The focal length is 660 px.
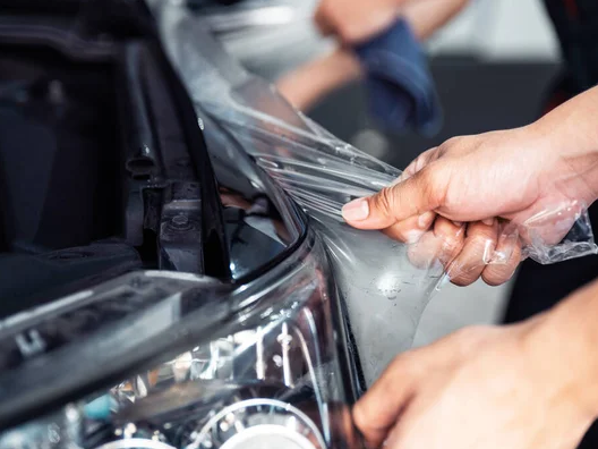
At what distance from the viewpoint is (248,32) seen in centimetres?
113

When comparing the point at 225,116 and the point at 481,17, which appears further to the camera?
the point at 481,17

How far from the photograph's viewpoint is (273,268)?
0.45m

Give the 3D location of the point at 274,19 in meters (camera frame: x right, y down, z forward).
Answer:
(-0.04, -0.36, 1.16)

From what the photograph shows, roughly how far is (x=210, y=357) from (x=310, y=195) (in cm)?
22

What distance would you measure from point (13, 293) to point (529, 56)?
2.27 meters

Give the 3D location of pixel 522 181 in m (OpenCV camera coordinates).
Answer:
(0.18, -0.03, 0.54)

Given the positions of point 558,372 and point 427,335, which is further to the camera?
point 427,335

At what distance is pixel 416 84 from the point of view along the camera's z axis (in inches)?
37.8

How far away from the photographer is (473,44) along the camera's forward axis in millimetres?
2250

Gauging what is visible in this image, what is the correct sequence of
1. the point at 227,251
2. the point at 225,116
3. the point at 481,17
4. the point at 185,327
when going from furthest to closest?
1. the point at 481,17
2. the point at 225,116
3. the point at 227,251
4. the point at 185,327

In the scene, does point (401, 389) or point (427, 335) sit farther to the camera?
point (427, 335)

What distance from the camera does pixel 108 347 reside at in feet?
1.21

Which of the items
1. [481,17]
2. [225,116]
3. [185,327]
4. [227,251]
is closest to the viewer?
[185,327]

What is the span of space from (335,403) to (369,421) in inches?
1.0

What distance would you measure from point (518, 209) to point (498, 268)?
5 cm

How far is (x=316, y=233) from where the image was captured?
520mm

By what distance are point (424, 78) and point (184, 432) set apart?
714 millimetres

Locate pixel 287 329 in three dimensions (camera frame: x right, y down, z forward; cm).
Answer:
(-1, 7, 44)

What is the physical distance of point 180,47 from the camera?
0.92 m

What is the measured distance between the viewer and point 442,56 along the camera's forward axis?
199 centimetres

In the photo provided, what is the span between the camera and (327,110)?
3.58 feet

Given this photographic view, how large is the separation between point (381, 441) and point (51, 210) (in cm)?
42
